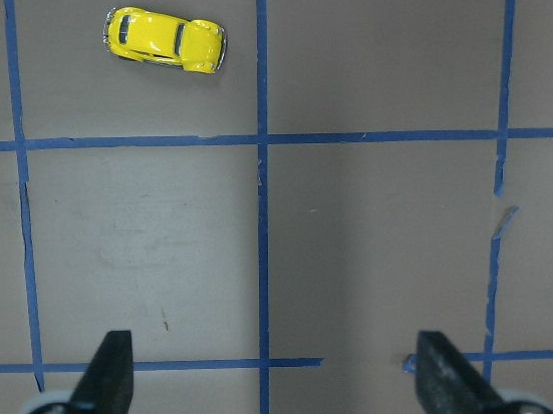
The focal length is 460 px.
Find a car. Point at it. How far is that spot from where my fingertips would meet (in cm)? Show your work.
Where the fingertips would meet: pixel (270, 341), depth ≈ 16.0 cm
Car: pixel (136, 33), depth ≈ 43.3 cm
Ahead = object depth − fingertip depth = 43.3 − 16.0 = 27.3 cm
Right of the fingertips ≈ -10.5 cm
Down from the fingertips ≈ -18.9 cm
Straight-line distance = √(ahead² + right² + down²) = √(27.3² + (-10.5)² + (-18.9)²) = 34.8 cm
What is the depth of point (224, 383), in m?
0.50
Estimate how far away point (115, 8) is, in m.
0.45
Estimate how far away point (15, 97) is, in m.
0.46
